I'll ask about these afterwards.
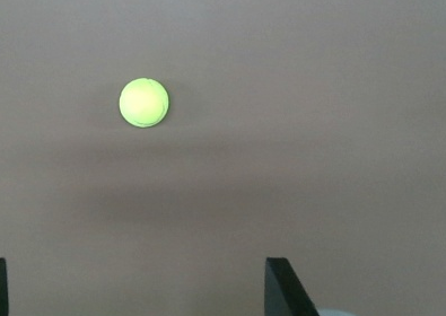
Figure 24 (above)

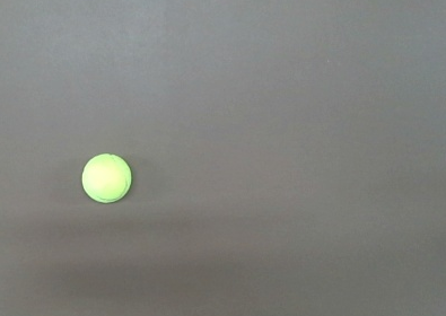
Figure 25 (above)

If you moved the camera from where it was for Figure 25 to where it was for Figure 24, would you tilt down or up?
down
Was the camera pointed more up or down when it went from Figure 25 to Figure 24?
down
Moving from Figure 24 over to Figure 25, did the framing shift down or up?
up
